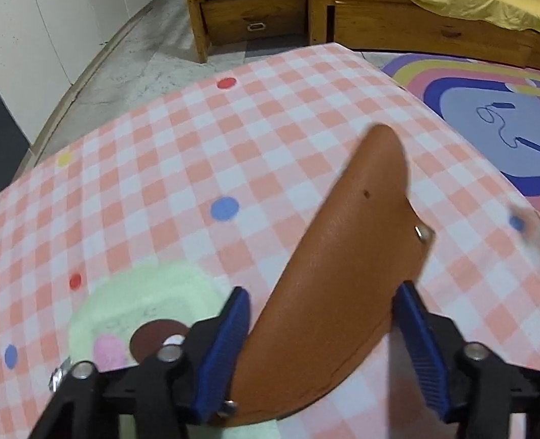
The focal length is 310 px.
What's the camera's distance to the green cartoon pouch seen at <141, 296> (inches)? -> The camera is 5.4 in from the green cartoon pouch seen at <141, 296>.
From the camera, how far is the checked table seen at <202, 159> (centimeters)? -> 18.1 cm or so.
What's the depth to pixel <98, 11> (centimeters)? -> I'd estimate 116.7 cm.
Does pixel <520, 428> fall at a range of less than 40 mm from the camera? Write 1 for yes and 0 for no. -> 0
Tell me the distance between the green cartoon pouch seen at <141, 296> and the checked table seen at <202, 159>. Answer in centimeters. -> They're about 8.6 cm apart.
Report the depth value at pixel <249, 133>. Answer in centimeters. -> 18.9 cm or so.
